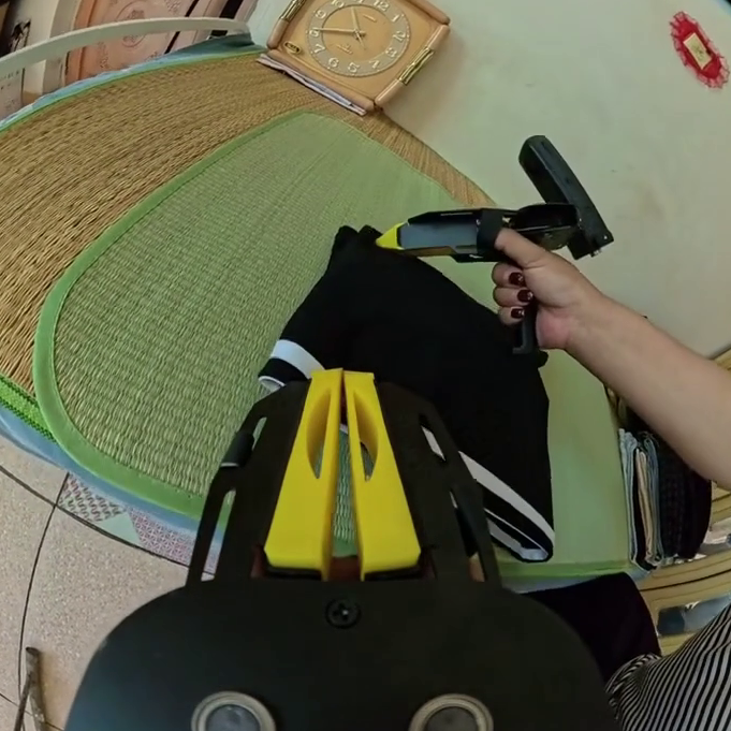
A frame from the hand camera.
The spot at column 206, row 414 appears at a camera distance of 177 mm.
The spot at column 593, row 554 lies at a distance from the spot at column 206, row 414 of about 709 mm.
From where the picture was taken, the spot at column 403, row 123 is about 775 mm away.
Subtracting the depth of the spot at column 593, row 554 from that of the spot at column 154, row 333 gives -256 mm.
